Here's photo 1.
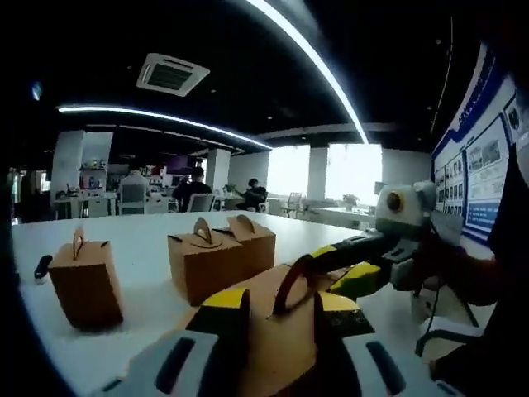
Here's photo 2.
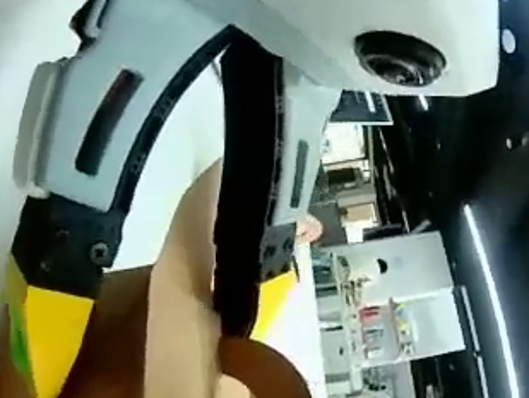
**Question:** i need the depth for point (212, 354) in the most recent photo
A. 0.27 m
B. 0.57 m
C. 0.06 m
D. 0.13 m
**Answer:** D

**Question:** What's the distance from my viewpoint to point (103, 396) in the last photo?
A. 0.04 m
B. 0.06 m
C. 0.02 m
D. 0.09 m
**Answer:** D

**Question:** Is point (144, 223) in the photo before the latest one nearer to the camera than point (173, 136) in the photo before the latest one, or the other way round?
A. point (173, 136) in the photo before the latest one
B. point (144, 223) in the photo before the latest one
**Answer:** B

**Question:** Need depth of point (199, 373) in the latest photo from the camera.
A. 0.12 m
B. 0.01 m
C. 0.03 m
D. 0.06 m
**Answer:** A

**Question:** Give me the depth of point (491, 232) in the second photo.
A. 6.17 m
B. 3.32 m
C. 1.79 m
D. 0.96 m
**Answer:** B

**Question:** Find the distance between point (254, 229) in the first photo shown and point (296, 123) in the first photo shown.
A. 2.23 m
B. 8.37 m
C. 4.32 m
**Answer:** C

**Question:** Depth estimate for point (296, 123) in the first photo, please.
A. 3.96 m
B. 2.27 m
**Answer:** A

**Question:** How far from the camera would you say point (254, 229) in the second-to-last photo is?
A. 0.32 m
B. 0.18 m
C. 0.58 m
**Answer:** A

